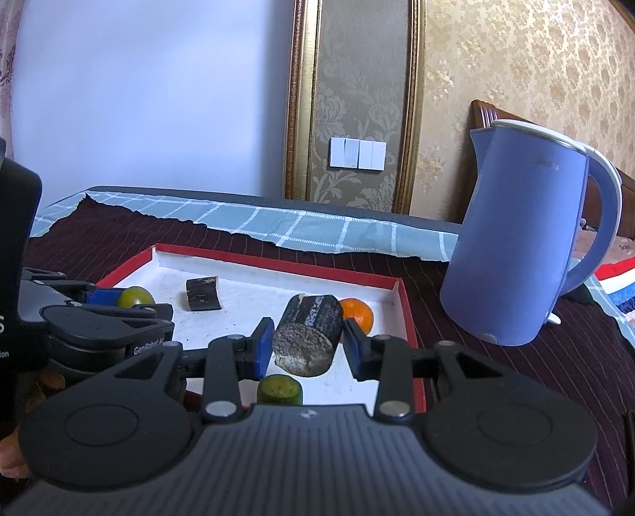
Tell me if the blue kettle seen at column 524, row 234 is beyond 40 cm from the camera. no
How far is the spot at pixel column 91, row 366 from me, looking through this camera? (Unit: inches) Roughly 3.7 in from the viewpoint.
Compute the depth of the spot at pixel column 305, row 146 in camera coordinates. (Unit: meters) Close to 0.819 m.
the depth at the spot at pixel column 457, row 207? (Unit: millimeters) The camera is 1000 mm from the spot at pixel column 457, row 207.
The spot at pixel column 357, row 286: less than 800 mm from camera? yes
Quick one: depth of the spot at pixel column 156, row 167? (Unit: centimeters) Somewhere near 91.3 cm.
